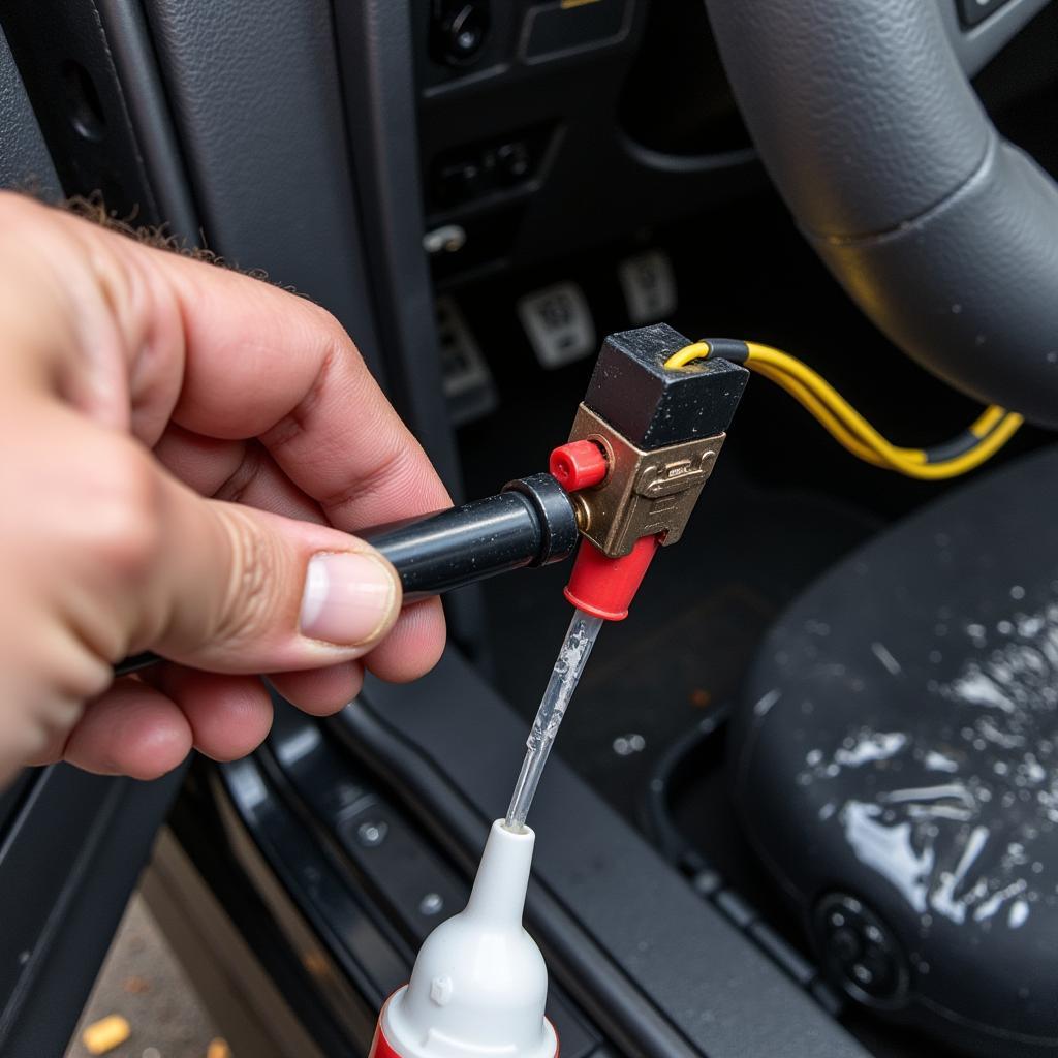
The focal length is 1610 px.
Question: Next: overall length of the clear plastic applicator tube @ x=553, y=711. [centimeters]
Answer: 4.4 centimeters

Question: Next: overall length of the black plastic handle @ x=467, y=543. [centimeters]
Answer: 8.5 centimeters

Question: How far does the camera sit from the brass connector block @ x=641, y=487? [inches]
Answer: 11.2 inches

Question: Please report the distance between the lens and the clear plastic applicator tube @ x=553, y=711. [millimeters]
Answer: 309 millimeters

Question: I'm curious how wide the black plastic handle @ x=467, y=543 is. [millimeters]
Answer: 13 millimeters

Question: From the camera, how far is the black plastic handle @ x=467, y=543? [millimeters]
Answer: 281 millimeters

